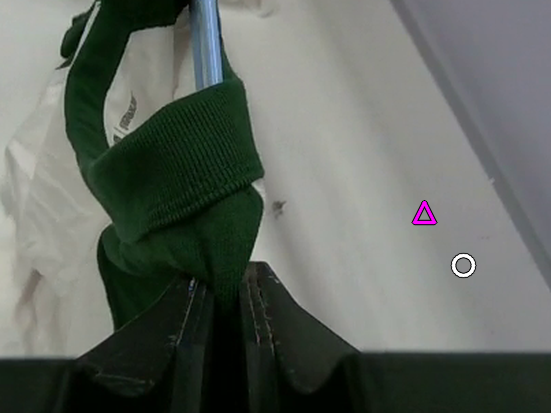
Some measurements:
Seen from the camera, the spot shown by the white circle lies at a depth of 576 millimeters.
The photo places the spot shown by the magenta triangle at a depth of 591 millimeters.
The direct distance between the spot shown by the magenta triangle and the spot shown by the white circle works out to 67 millimeters.
